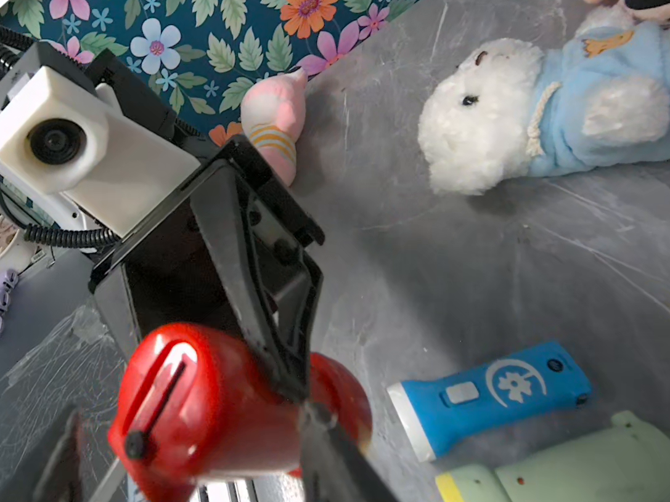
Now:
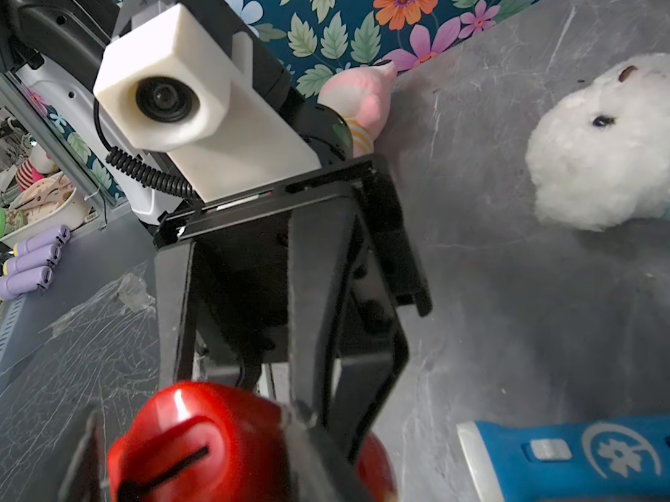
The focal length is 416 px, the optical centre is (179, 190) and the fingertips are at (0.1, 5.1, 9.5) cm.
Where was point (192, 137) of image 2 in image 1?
[87, 167]
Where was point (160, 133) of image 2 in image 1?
[59, 174]
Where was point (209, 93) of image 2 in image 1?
[93, 124]
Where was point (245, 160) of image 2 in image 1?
[140, 181]
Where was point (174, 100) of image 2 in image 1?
[64, 142]
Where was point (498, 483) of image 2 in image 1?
[424, 432]
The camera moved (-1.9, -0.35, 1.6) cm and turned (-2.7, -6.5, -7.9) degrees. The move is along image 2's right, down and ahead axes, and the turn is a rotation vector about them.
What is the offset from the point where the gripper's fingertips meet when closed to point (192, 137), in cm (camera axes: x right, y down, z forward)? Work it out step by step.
In image 1: (87, 167)
Lens distortion: small
Without the rotation = (87, 167) rotated by (2.7, 6.5, 7.9) degrees = (140, 139)
Shift in x = 140 − 192 = -52 px
Pixels from centre = 140 − 179 = -39 px
Depth = (focal length × move right − pixels from centre × move ahead) / shift = (416 × (-1.9) − (-39) × 1.6) / (-52) = (-790.4 − (-62.4)) / (-52) = -728 / (-52) = 14.0 cm
Right of the camera = (x − centre x) × depth / focal length = (192 − 179) × 14.0 / 416 = 0.4 cm
Down from the camera = (y − centre y) × depth / focal length = (137 − 190) × 14.0 / 416 = -1.8 cm
Offset = (right, down, depth) − fingertips = (0.4, -1.8, 14.0) − (0.1, 5.1, 9.5) = (0.3, -6.9, 4.5) cm
If I closed now, would that point be between the fingertips? no
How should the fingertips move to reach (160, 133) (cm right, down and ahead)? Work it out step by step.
In image 1: (59, 174)
Lens distortion: small
Without the rotation = (59, 174) rotated by (2.7, 6.5, 7.9) degrees = (113, 142)
Shift in x = 113 − 160 = -47 px
Pixels from centre = 113 − 179 = -66 px
Depth = (focal length × move right − pixels from centre × move ahead) / shift = (416 × (-1.9) − (-66) × 1.6) / (-47) = (-790.4 − (-105.6)) / (-47) = -684.8 / (-47) = 14.6 cm
Right of the camera = (x − centre x) × depth / focal length = (160 − 179) × 14.6 / 416 = -0.7 cm
Down from the camera = (y − centre y) × depth / focal length = (133 − 190) × 14.6 / 416 = -2.0 cm
Offset = (right, down, depth) − fingertips = (-0.7, -2.0, 14.6) − (0.1, 5.1, 9.5) = (-0.8, -7.1, 5.1) cm
If I closed now, would that point be between the fingertips? no
